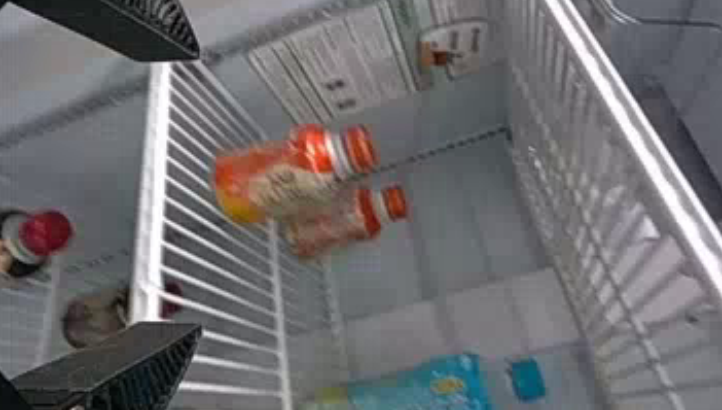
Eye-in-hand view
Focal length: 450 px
Measure the straight-line distance from the spot at pixel x=5, y=233 to the spot at pixel x=544, y=31. (in inches) A rough figure will do. Number only.
18
If I'm looking through this camera, how far away is the spot at pixel x=5, y=58, in inches? A rough figure will do. Number only.
15
the depth at the spot at pixel x=112, y=244, in inches? A rough figure will do. Number only.
27
In this image, is the spot at pixel x=17, y=172 over 8.6 in away from the camera? Write 1 for yes and 0 for no.
1
What's the distance from my viewpoint to the spot at pixel x=282, y=225, in inches? A rough figure will do. Number only.
19
Which sits closer to the camera, the spot at pixel x=544, y=31 or the spot at pixel x=5, y=233, in this frame?
spot at pixel x=544, y=31
What depth does the camera see the spot at pixel x=371, y=93 at, in inches? A rough figure will do. Number only.
19
